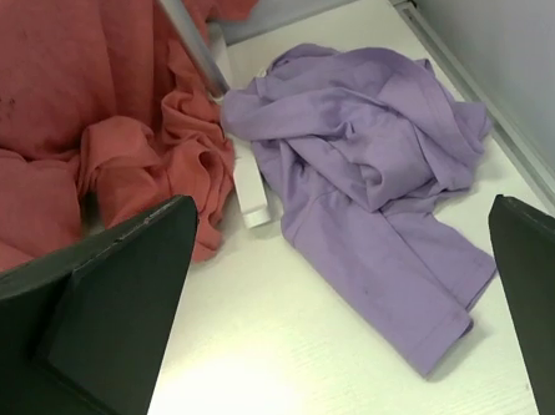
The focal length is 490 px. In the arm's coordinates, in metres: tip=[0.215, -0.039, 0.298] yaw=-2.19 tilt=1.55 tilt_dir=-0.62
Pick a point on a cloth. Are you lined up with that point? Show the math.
Cloth: at (362, 140)
Going straight down, the gripper lands at: (409, 412)
Gap right in the picture ≈ -0.024 m
Gap up in the picture ≈ 0.244 m
Picture right, in the arm's axes = (cos(yaw), sin(yaw)) = (cos(-2.19), sin(-2.19)) = (-0.580, -0.814)
Picture up, in the arm's axes = (-sin(yaw), cos(yaw)) = (0.814, -0.580)
Move = gap right * picture right + gap up * picture up = -0.024 * (-0.580, -0.814) + 0.244 * (0.814, -0.580) = (0.213, -0.122) m
Goal = tip + move = (0.215, -0.039) + (0.213, -0.122) = (0.428, -0.161) m
Length of the move = sqrt(0.213^2 + (-0.122)^2) = 0.245 m
Lined up (within 0.02 m)? 0.245 >= 0.02, so no
